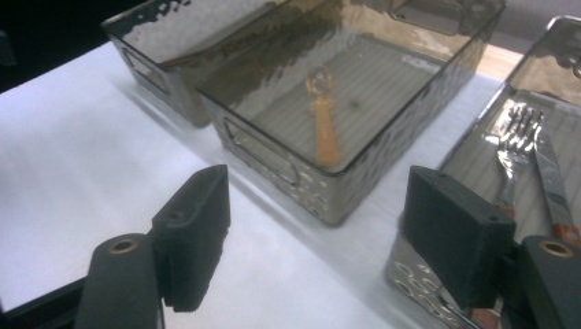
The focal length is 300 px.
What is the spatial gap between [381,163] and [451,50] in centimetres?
20.1

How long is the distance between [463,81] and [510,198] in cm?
13.2

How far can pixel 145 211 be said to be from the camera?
10.61 inches

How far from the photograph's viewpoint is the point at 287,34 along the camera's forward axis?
0.300 metres

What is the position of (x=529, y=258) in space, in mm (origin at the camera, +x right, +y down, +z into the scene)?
(48, 19, 60)

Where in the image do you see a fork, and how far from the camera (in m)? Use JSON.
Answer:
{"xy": [514, 145], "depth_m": 0.268}

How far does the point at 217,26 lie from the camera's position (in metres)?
0.445

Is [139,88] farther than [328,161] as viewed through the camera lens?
Yes

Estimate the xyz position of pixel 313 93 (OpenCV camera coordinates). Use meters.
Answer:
(0.025, -0.078, 0.330)

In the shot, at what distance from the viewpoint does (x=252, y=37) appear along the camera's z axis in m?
0.311

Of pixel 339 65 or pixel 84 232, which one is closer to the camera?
pixel 84 232

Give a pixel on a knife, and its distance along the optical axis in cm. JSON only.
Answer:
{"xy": [552, 185], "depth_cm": 23.9}

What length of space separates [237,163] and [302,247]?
10.7 centimetres

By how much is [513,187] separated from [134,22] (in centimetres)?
43.5

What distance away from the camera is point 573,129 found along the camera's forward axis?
27.1 cm

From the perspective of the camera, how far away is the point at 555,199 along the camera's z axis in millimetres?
231

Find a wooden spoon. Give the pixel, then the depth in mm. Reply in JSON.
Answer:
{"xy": [325, 124], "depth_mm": 298}

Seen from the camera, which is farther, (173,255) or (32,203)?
(32,203)

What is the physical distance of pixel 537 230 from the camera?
0.722 ft

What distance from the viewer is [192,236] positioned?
6.8cm
